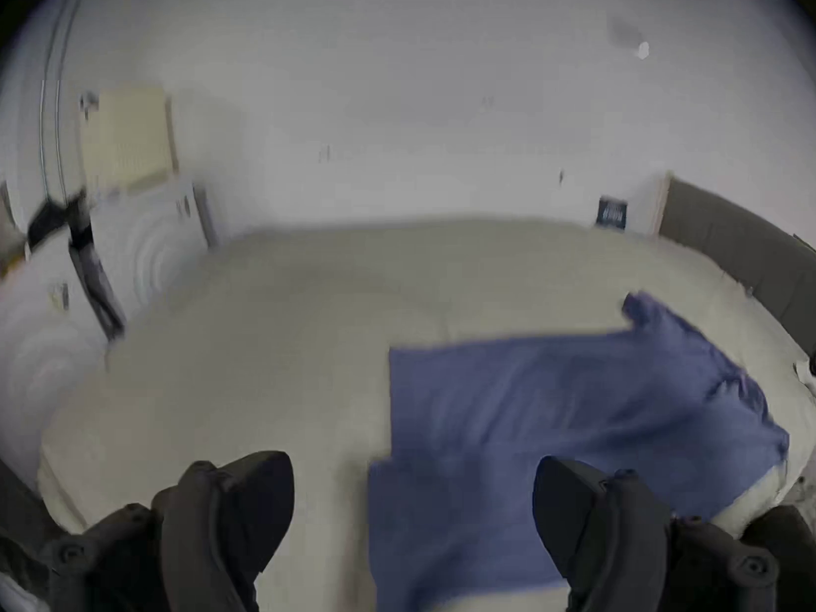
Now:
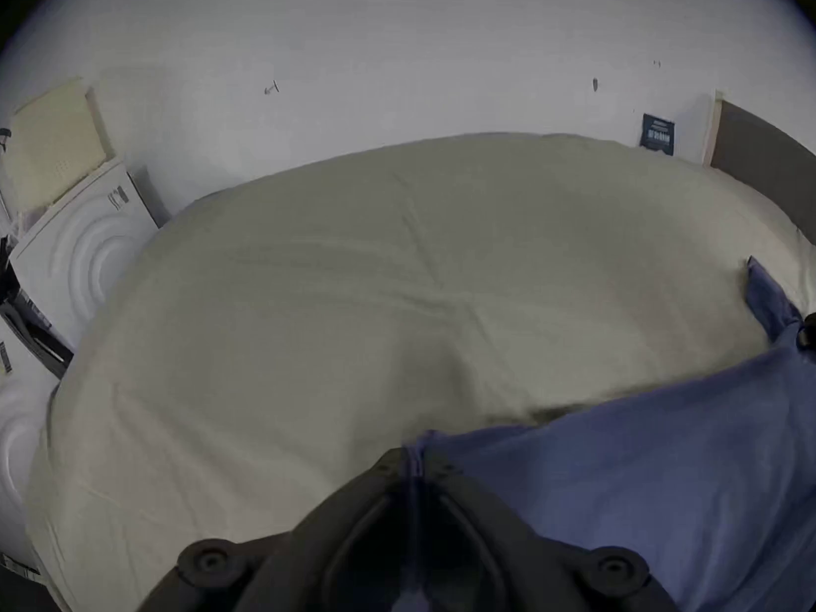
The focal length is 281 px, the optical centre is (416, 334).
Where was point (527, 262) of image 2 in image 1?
[480, 287]
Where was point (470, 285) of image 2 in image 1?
[451, 294]
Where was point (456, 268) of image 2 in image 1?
[445, 287]
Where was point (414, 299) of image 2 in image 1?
[425, 297]
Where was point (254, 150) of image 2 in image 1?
[301, 201]
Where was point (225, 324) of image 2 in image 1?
[319, 301]
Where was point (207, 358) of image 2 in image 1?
[310, 314]
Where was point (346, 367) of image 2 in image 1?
[395, 317]
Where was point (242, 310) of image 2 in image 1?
[330, 296]
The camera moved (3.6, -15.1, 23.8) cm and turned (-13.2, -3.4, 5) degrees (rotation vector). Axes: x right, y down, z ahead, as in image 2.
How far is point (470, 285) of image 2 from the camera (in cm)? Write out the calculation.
In image 1: (451, 294)
Lens distortion: small
Without the rotation = (451, 294) rotated by (13.2, 3.4, -5) degrees = (464, 220)
Parallax in y = 220 - 285 = -65 px
Pixels from centre = 220 - 334 = -114 px
Depth = (focal length * move down - pixels from centre * move ahead) / parallax = (281 * (-15.1) - (-114) * 23.8) / (-65) = (-4243.1 - (-2713.2)) / (-65) = -1529.9 / (-65) = 23.5 cm
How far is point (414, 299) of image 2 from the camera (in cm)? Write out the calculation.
In image 1: (425, 297)
Lens distortion: small
Without the rotation = (425, 297) rotated by (13.2, 3.4, -5) degrees = (436, 226)
Parallax in y = 226 - 299 = -73 px
Pixels from centre = 226 - 334 = -108 px
Depth = (focal length * move down - pixels from centre * move ahead) / parallax = (281 * (-15.1) - (-108) * 23.8) / (-73) = (-4243.1 - (-2570.4)) / (-73) = -1672.7 / (-73) = 22.9 cm
